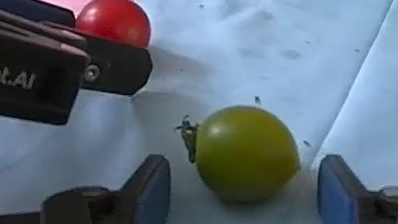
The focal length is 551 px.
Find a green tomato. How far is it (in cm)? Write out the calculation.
Position in the image: (248, 153)
Edge pixels: (197, 170), (293, 138)
Size in the image = √((293 − 197)² + (170 − 138)²) = 101 px
True size ≈ 2.7 cm
Distance from the camera = focal length × true size ÷ size in the image = 551 × 2.7 ÷ 101 = 14.7 cm
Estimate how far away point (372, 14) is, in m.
0.28
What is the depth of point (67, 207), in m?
0.09
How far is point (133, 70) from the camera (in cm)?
18.3
